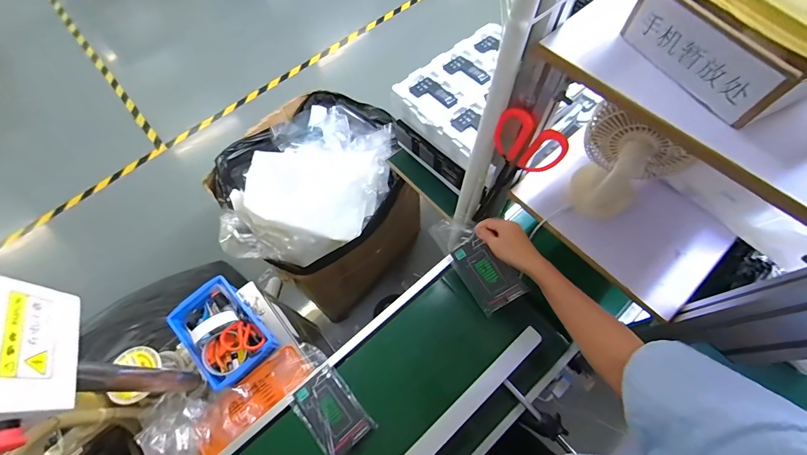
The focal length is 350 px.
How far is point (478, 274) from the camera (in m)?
0.650
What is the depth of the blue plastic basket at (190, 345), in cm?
74.2
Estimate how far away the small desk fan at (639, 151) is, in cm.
54.1
